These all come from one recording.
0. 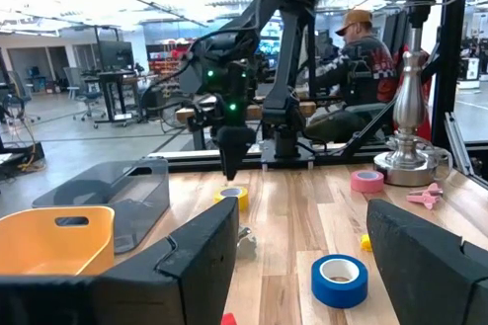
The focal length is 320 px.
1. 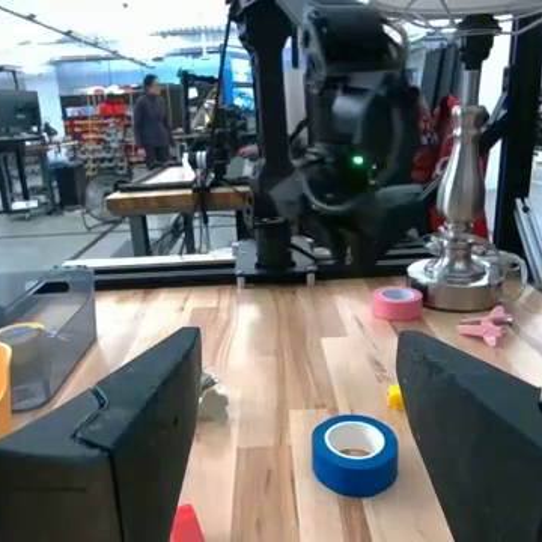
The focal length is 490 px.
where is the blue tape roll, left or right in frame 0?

Right.

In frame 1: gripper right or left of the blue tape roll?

Left.

